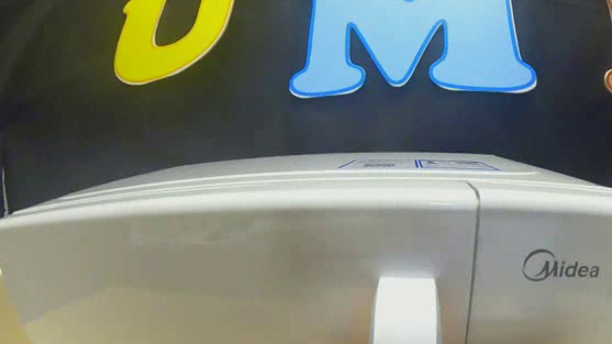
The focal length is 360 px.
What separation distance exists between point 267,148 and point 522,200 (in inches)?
18.76

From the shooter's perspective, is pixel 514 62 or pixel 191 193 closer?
pixel 191 193

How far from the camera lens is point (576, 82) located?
1.345 ft

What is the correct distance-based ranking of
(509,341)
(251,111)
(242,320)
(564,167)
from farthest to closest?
(251,111)
(564,167)
(242,320)
(509,341)

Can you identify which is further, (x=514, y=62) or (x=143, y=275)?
(x=514, y=62)

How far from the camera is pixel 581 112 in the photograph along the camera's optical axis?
410 millimetres

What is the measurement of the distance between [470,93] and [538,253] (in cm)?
42.6

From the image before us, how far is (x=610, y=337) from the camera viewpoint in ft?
0.29

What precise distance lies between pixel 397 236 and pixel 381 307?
2.6 centimetres

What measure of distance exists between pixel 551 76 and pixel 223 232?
1.671 ft

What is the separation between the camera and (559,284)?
9.5 centimetres

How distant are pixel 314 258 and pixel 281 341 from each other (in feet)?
0.14

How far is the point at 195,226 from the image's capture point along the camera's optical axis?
0.13 m

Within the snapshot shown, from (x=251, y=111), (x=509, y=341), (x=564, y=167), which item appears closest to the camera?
(x=509, y=341)

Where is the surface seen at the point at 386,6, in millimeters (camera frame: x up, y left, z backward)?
(302, -94, -493)

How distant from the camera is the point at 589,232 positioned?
91 millimetres

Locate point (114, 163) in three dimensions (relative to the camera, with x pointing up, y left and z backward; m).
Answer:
(0.050, 0.370, -0.630)

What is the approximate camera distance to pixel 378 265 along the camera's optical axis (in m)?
0.11

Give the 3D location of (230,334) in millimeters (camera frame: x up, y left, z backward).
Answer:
(-70, 34, -128)

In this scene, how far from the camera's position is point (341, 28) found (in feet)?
1.70

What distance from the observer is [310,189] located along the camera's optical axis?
0.395ft

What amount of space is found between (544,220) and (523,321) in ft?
0.14
